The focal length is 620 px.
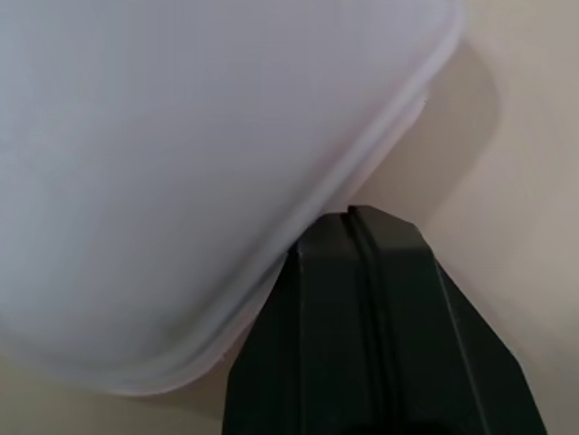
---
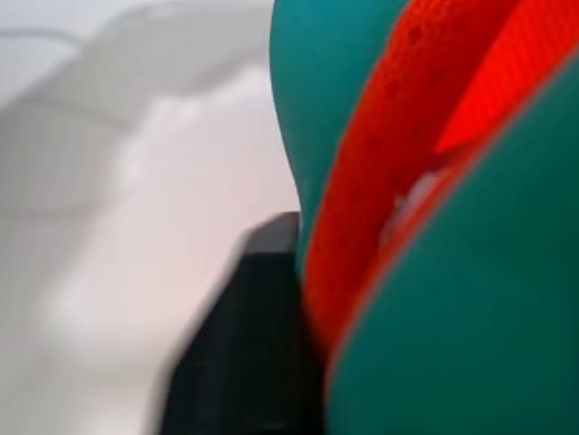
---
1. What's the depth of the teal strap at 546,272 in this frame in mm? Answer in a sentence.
In camera coordinates, the teal strap at 546,272 has a depth of 53 mm.
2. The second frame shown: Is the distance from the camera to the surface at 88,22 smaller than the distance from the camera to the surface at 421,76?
no
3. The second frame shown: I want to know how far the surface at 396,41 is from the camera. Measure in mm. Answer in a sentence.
The distance between the camera and the surface at 396,41 comes out to 57 mm.
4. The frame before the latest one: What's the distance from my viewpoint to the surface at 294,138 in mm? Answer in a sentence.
The range from the camera to the surface at 294,138 is 84 mm.
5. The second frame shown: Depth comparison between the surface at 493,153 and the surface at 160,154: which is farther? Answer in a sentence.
Comparing the surface at 493,153 with the surface at 160,154, the object at greater depth is the surface at 160,154.
